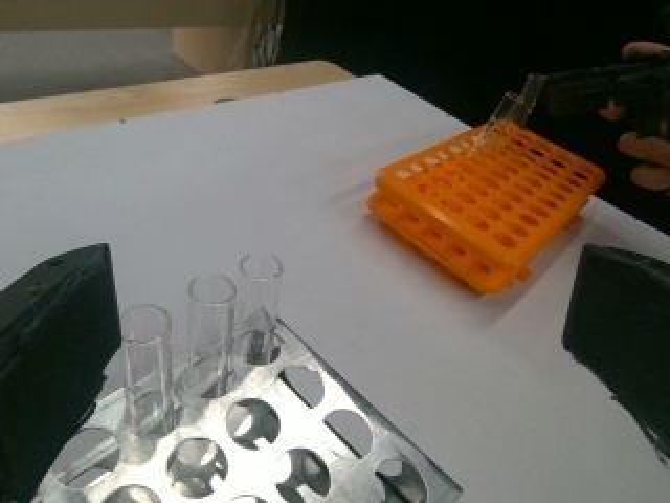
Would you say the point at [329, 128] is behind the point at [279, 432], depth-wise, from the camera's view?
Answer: Yes.
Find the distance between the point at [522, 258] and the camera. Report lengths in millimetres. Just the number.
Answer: 326
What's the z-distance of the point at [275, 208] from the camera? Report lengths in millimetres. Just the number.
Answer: 369
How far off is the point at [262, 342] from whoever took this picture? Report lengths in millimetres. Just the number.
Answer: 177
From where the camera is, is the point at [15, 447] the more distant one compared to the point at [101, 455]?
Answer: No.
